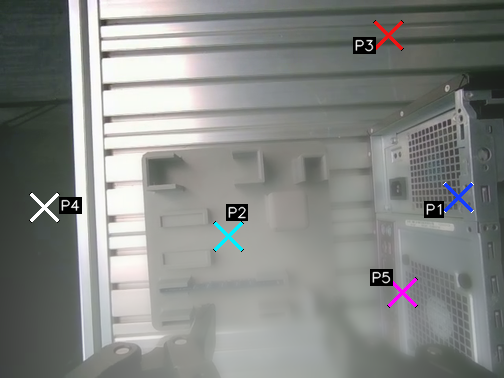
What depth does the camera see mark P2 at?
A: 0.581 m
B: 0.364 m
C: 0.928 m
B

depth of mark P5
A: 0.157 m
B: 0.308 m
B

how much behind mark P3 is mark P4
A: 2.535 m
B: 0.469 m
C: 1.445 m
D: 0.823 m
D

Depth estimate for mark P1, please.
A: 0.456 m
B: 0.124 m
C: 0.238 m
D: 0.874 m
C

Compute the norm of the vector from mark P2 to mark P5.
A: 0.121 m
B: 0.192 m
B

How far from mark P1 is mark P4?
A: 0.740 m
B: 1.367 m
B

